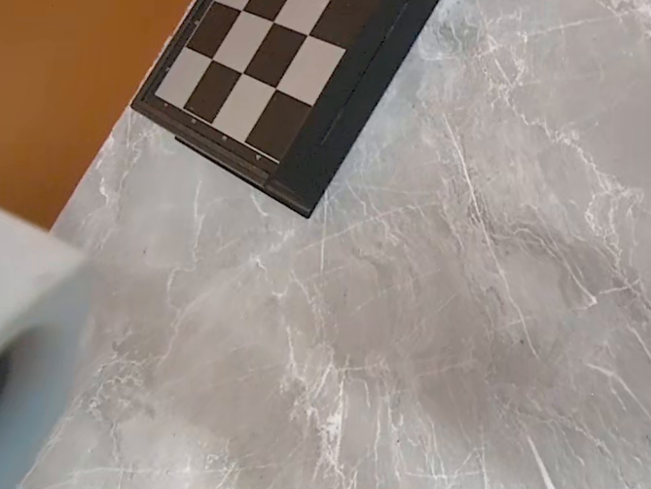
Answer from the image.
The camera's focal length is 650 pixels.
the spot at (438, 140) range from camera: 38.1 centimeters
the spot at (290, 309) observed depth: 40.2 centimeters
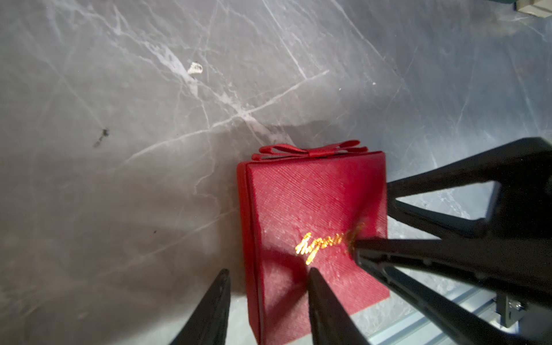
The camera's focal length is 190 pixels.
the red jewelry box located at (313, 208) range from camera: 9.6 centimeters
the spot at (201, 20) observed depth: 10.6 centimeters
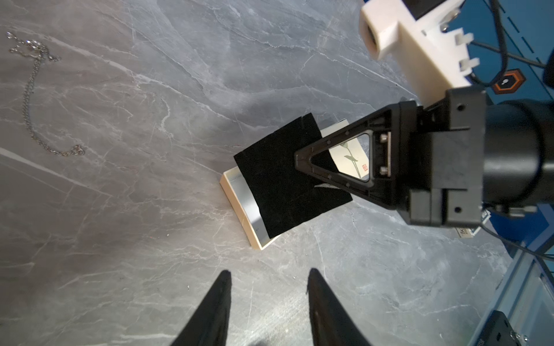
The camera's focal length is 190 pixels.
the table located at (135, 210) range from camera: 19.6 centimeters
the open cream box located at (237, 191) observed depth: 20.6 centimeters
